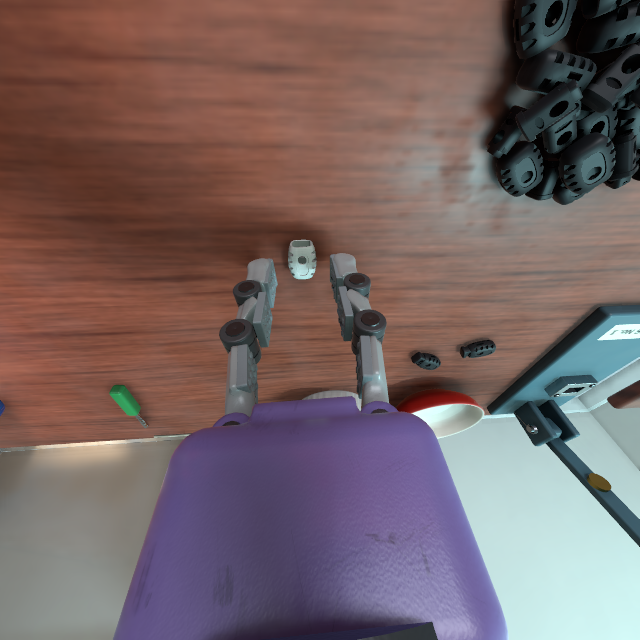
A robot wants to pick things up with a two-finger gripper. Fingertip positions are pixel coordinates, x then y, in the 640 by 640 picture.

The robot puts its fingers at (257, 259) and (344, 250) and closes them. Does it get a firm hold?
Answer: Yes

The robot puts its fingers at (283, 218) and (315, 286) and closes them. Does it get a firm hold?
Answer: Yes

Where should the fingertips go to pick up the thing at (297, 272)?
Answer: [[269, 258], [332, 254]]

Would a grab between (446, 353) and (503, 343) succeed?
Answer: Yes

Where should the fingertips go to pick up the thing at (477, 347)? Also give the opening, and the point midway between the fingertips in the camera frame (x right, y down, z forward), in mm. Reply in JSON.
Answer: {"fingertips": [[443, 341], [499, 353]], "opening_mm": 70, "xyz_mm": [143, 26, 228]}

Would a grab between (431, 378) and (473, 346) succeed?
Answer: No

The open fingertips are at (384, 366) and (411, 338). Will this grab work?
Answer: No

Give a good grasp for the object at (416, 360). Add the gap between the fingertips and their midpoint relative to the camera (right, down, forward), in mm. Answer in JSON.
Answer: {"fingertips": [[410, 367], [440, 346]], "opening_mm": 38, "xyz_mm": [100, 36, 234]}

